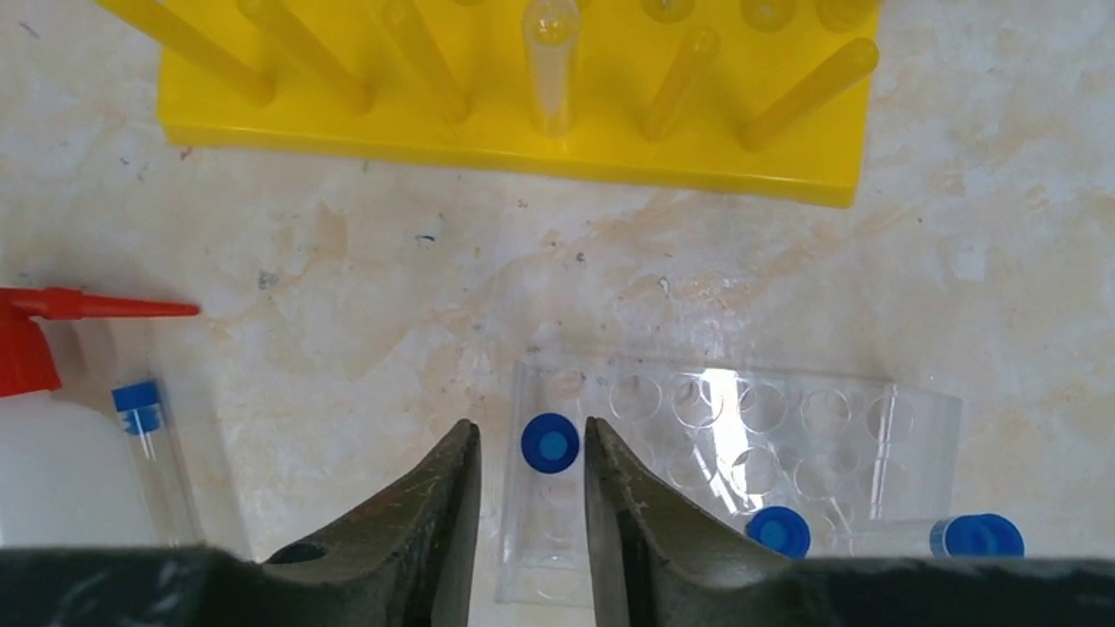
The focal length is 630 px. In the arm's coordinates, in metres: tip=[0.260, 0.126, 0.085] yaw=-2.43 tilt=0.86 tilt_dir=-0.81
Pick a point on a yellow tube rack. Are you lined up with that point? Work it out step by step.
Yellow tube rack: at (722, 82)
Where the gripper would land if it went straight down: (548, 404)
Error right in the image ≈ 0.055 m
Error up in the image ≈ 0.104 m
Image right, in the arm's axes = (cos(yaw), sin(yaw)) = (cos(-2.43), sin(-2.43)) = (-0.757, -0.653)
Image up, in the arm's axes = (-sin(yaw), cos(yaw)) = (0.653, -0.757)
Move = error right × image right + error up × image up = 0.055 × (-0.757, -0.653) + 0.104 × (0.653, -0.757) = (0.026, -0.115) m
New position = tip + move = (0.260, 0.126) + (0.026, -0.115) = (0.286, 0.011) m
Length of the move = √(0.026² + (-0.115)²) = 0.118 m
Lined up (within 0.02 m)? 0.118 ≥ 0.02, so no
